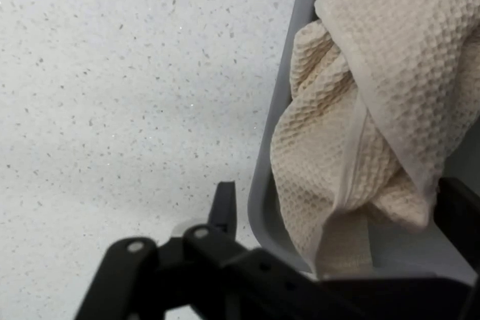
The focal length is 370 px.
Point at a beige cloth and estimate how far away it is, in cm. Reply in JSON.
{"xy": [405, 65], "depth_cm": 16.5}
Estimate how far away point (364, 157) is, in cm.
16.8
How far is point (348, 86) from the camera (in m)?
0.19
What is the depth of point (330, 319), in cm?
7.2
